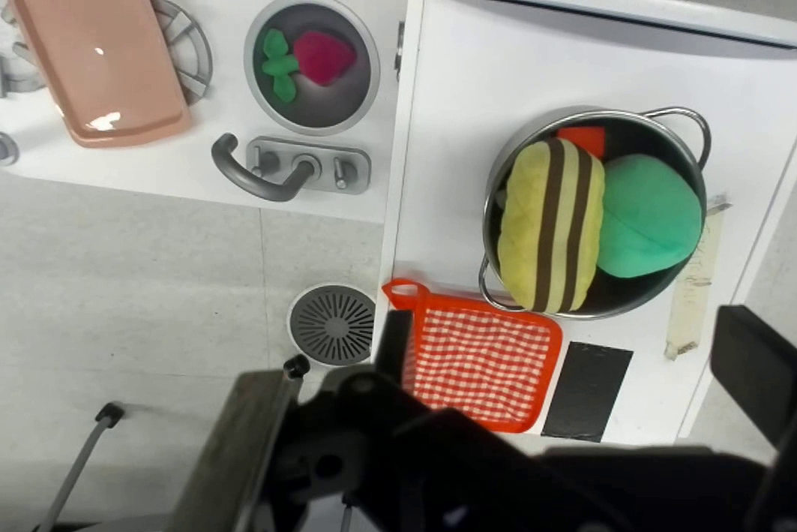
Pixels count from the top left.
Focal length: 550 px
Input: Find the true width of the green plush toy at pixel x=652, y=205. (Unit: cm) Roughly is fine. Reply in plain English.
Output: Roughly 5 cm.
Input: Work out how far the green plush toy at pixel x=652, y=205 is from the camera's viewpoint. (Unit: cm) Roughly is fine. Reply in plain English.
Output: The camera is 28 cm from the green plush toy at pixel x=652, y=205.
